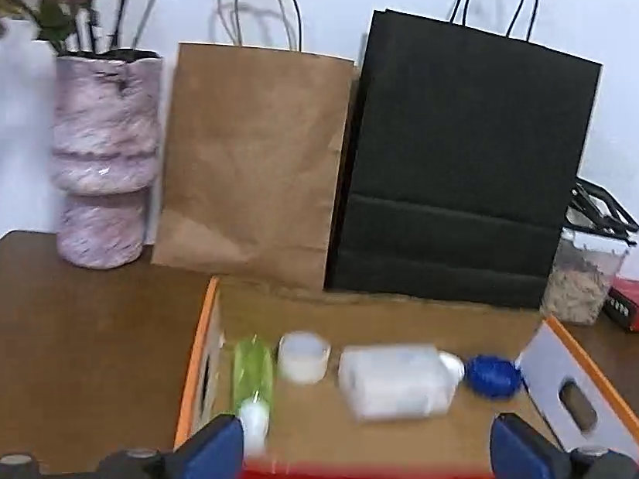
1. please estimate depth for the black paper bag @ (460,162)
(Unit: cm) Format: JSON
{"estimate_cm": 60.3}
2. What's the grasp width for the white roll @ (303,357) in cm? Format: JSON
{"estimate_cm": 4.4}
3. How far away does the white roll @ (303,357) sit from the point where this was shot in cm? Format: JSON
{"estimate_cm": 49.2}
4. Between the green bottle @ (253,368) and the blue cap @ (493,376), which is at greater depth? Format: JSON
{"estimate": "blue cap"}
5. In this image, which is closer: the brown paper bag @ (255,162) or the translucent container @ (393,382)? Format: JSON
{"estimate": "translucent container"}
